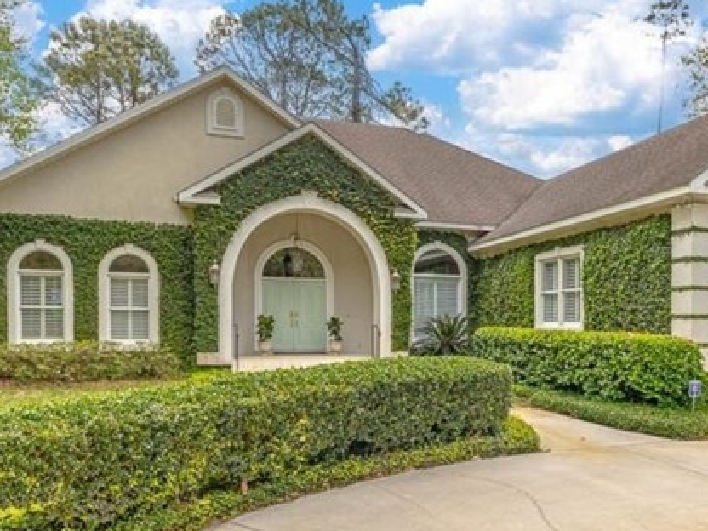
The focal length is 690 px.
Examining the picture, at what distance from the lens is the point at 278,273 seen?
1740 centimetres

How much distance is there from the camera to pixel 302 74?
31103 mm

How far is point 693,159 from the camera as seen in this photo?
11170 mm

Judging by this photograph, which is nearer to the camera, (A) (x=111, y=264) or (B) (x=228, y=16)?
(A) (x=111, y=264)

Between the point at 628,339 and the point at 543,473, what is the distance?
450 cm

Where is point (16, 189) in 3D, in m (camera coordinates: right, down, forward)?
(-6.77, -1.54, 15.24)

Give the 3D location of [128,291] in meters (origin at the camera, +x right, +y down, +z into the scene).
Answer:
(-4.74, 0.57, 15.70)

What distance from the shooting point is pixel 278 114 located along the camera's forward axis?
1683cm

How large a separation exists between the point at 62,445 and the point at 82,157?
38.9ft

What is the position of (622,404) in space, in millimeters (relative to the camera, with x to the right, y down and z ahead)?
(4243, 2193, 10442)

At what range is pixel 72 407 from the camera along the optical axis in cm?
539

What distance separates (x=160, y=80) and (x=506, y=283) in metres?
21.2

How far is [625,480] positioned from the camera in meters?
6.55

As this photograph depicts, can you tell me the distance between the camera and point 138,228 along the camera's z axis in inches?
616

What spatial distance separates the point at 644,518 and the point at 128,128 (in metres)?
13.8

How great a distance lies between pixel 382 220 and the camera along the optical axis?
51.7 feet

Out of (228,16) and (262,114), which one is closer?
(262,114)

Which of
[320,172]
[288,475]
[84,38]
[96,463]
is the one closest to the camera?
[96,463]

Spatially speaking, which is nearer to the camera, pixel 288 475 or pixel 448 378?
pixel 288 475

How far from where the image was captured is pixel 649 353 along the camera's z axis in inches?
397

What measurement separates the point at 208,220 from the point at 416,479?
9.58 metres

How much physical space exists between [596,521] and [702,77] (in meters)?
22.3

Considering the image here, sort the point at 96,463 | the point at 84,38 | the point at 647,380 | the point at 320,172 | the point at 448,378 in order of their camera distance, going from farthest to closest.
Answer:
the point at 84,38 → the point at 320,172 → the point at 647,380 → the point at 448,378 → the point at 96,463
